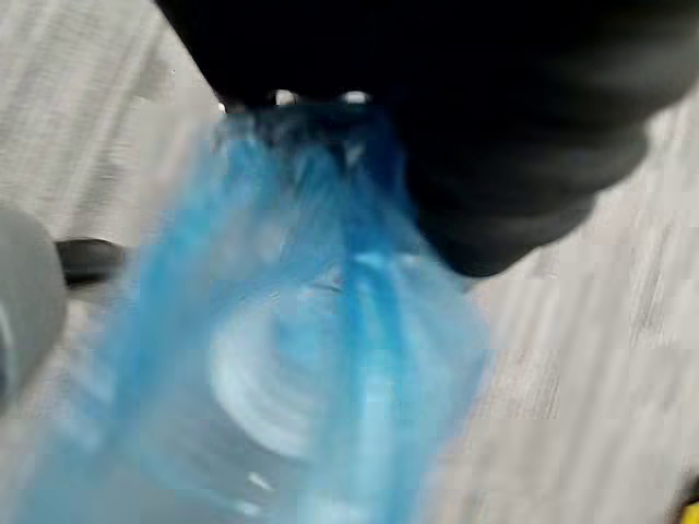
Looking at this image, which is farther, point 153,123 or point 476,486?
point 476,486

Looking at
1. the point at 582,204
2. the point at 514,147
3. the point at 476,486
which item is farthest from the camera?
the point at 476,486

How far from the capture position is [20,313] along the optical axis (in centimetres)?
14.9

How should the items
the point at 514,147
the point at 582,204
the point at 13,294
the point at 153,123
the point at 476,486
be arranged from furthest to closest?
the point at 476,486 > the point at 153,123 > the point at 13,294 > the point at 582,204 > the point at 514,147

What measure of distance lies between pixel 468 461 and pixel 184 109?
33.06 inches

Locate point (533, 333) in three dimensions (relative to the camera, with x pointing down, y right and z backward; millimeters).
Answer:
(143, 399, -768)

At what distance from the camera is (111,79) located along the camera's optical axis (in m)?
0.468

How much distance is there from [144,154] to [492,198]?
0.562 metres

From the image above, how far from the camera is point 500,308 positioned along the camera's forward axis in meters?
0.731

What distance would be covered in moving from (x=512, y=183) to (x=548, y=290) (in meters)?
0.835

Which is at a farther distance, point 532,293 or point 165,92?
point 532,293

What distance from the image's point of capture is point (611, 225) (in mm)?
854

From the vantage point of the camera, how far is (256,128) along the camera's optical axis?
70 mm

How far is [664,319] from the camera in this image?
94.6 centimetres

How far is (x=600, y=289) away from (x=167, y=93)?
1.009 metres

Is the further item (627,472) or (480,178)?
(627,472)

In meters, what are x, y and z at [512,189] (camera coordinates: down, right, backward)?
(-0.015, 0.028, -0.061)

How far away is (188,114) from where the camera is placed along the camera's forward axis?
502 mm

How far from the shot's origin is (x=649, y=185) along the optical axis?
2.972 ft

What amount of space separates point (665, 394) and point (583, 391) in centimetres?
34.8

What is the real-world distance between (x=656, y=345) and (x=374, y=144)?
122.5cm

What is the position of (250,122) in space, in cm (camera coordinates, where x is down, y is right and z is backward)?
(-3.1, -2.3, -6.9)

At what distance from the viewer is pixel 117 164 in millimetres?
472
